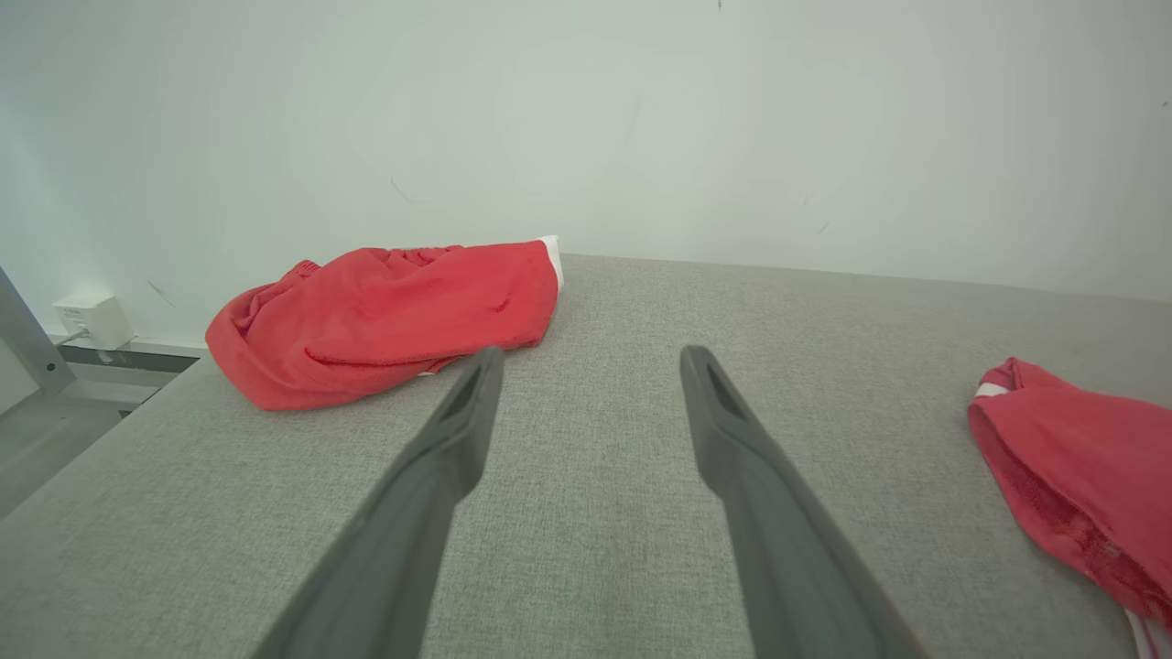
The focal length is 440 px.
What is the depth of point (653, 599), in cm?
17.7
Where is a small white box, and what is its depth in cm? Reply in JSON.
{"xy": [112, 335], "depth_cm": 75.2}
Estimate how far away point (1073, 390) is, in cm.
23.9
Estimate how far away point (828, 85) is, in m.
0.504
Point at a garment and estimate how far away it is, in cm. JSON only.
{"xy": [363, 321], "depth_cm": 27.8}
